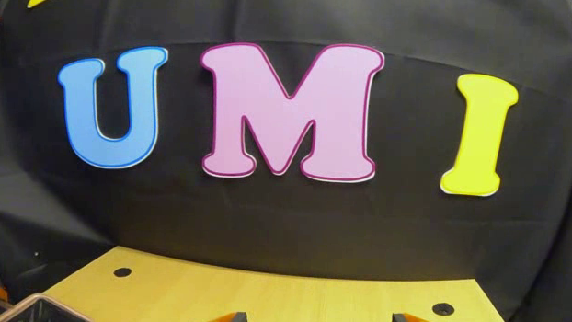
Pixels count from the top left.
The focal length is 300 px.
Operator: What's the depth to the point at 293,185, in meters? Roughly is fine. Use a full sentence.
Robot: Along the camera's viewing axis, the point at 293,185 is 0.63 m out.
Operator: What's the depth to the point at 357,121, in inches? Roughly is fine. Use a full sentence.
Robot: Seen from the camera, the point at 357,121 lies at a depth of 23 in.
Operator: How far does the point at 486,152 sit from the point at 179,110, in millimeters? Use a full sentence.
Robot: The 3D distance between the point at 179,110 and the point at 486,152 comes to 689 mm.
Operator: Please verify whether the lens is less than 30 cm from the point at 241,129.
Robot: No
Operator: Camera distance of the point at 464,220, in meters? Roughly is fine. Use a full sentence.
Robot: Seen from the camera, the point at 464,220 lies at a depth of 0.59 m.
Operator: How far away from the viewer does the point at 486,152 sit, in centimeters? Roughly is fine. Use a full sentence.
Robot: The point at 486,152 lies at roughly 54 cm from the camera.
